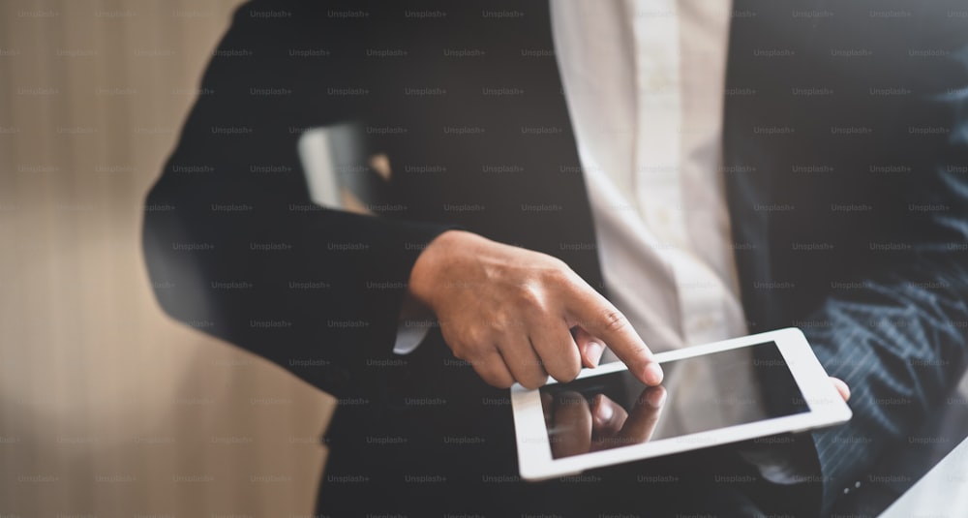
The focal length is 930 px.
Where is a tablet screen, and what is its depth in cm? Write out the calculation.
Location: (670, 402)
Edges: (546, 423), (792, 379)
Size in the image = √((792 - 546)² + (423 - 379)²) = 250 px
True size ≈ 15.5 cm
Distance = focal length · true size / size in the image = 930 · 15.5 / 250 = 57.7 cm
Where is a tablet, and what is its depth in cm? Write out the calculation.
Location: (674, 406)
Edges: (517, 435), (825, 377)
Size in the image = √((825 - 517)² + (435 - 377)²) = 313 px
True size ≈ 19.2 cm
Distance = focal length · true size / size in the image = 930 · 19.2 / 313 = 57.0 cm
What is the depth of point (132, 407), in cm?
72.4
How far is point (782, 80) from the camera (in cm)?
66.8
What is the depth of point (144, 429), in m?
0.724
